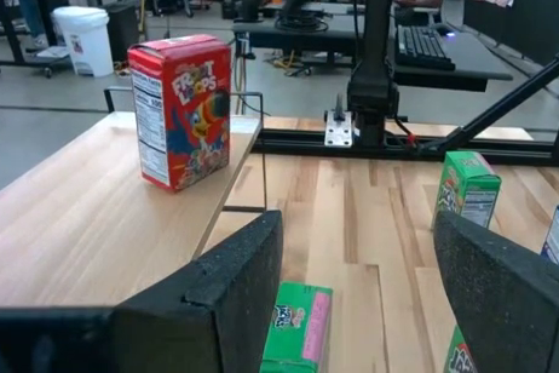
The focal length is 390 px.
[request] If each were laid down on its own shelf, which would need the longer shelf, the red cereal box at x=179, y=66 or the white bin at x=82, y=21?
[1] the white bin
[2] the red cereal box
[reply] 1
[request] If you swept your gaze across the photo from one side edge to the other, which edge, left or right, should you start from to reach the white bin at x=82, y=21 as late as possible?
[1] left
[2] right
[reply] 2
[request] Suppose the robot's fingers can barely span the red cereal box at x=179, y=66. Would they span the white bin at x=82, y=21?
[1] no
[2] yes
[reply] 1
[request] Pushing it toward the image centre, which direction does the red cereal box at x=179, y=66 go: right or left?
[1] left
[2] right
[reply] 2
